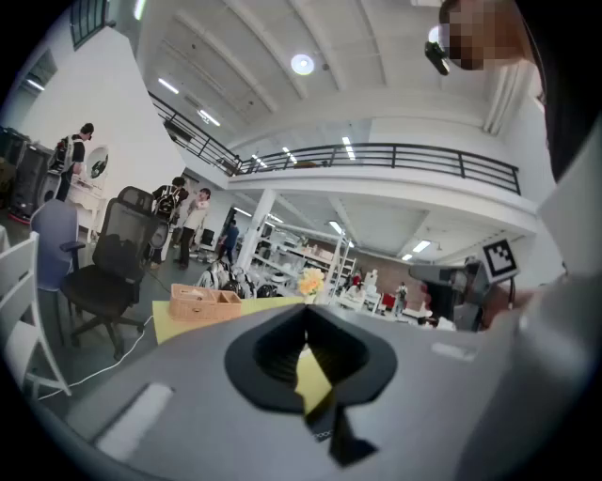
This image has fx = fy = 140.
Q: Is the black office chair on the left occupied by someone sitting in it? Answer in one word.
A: No
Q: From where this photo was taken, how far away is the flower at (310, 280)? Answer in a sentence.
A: The depth is 0.69 metres.
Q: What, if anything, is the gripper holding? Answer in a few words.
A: Nothing
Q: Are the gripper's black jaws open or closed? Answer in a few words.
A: Partly open, with a gap between
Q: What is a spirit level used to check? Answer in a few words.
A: Whether a surface is level
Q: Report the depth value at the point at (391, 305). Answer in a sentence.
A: It's 6.64 metres away.
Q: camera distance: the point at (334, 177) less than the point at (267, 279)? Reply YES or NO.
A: YES
